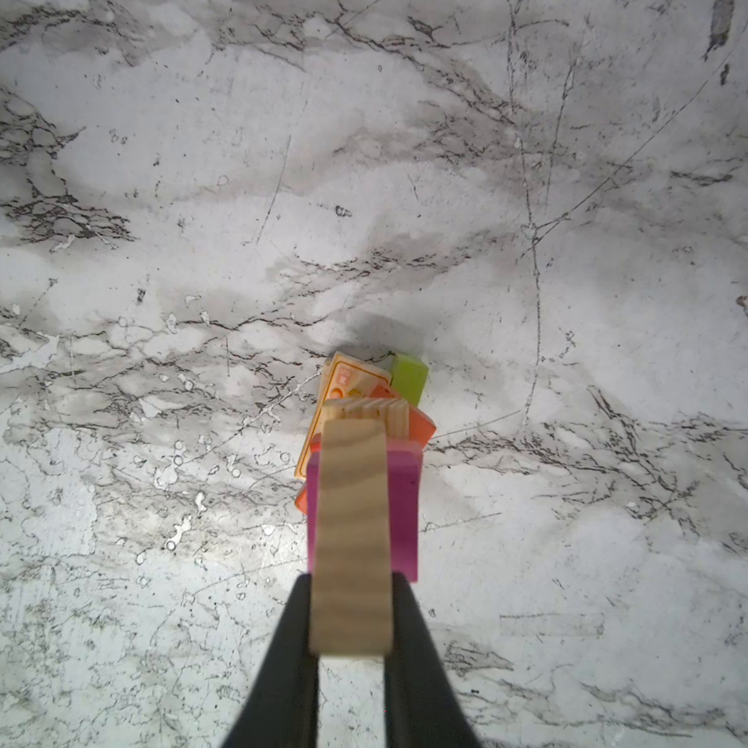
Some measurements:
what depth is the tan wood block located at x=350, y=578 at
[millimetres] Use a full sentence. In this image, the depth of the tan wood block located at x=350, y=578 is roughly 76 mm.
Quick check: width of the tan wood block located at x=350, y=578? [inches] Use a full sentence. To grasp the tan wood block located at x=350, y=578, the gripper must open about 0.6 in.
